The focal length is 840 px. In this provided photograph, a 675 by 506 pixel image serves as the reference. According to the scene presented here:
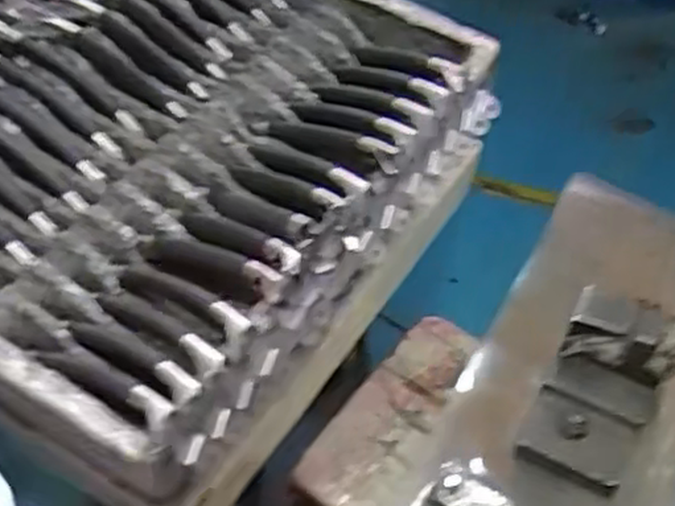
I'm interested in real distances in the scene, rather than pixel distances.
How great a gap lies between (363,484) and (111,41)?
1.746 ft

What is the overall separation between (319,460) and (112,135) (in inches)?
16.22

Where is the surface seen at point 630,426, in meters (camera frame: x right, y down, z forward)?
(0.177, 0.105, 0.500)

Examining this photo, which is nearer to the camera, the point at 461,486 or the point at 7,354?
the point at 461,486

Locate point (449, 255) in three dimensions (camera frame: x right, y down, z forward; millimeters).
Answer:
(216, 6, 1608)

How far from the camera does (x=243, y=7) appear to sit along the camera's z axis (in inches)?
36.77

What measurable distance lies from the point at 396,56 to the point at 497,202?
2.773ft

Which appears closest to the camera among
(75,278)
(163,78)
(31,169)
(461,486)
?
(461,486)

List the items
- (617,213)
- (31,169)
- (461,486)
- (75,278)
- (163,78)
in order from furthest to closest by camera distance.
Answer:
(163,78) > (31,169) > (75,278) > (617,213) > (461,486)

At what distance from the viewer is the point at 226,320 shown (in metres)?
0.631

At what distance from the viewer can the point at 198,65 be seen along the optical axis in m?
0.870

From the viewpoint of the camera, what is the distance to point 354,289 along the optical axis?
870 mm

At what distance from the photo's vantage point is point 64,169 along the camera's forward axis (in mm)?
773

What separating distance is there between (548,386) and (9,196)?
49.9 centimetres

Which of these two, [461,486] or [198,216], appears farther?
[198,216]

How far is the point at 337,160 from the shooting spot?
76.3 cm

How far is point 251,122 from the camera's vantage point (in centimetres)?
82.6

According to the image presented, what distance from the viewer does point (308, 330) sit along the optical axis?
65.1cm

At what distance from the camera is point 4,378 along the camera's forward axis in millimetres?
618

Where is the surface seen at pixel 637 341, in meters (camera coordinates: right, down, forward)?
(0.176, 0.052, 0.488)

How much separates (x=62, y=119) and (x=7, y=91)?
0.178 ft

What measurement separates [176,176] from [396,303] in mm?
878
